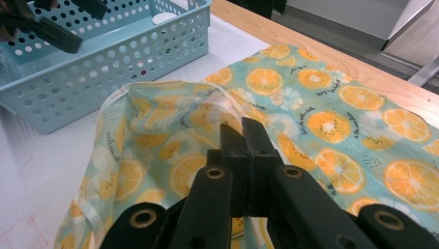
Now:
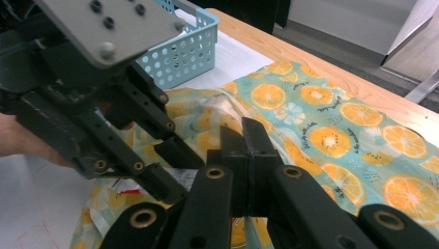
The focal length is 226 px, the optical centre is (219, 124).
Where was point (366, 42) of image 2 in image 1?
[366, 26]
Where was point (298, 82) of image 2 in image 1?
[296, 66]
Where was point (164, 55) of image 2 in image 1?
[153, 40]
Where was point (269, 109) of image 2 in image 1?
[265, 94]
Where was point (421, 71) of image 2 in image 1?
[423, 55]
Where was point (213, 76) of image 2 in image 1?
[207, 61]
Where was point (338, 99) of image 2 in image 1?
[337, 82]
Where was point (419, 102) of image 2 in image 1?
[421, 85]
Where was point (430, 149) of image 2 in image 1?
[432, 133]
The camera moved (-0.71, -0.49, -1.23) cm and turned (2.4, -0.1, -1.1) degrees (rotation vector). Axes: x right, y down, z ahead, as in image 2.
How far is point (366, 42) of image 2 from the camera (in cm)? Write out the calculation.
Match in image 1: (366, 26)
Lens distortion: small
Without the rotation = (366, 26) rotated by (-2.4, 0.1, 1.1) degrees = (366, 40)
Disparity in y = 40 - 42 = -2 px, too small to triangulate
Depth ≈ 139.9 cm
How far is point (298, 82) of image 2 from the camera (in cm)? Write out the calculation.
Match in image 1: (296, 66)
Lens distortion: small
Without the rotation = (296, 66) rotated by (-2.4, 0.1, 1.1) degrees = (297, 77)
Disparity in y = 77 - 82 = -5 px, too small to triangulate
Depth ≈ 34.6 cm
